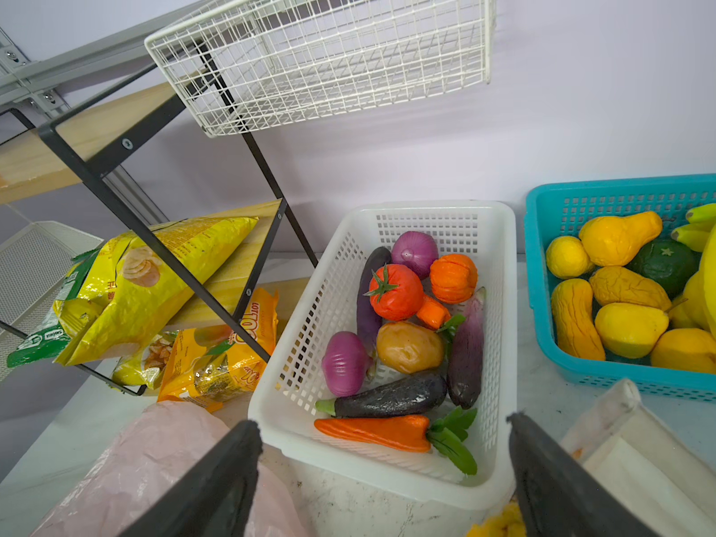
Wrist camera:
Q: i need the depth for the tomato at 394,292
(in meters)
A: ~0.391 m
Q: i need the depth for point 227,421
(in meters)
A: ~0.457 m
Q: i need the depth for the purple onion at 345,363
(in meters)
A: ~0.372 m
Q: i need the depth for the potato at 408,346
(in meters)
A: ~0.373 m
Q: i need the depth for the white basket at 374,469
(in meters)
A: ~0.261 m
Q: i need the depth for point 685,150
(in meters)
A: ~0.325 m
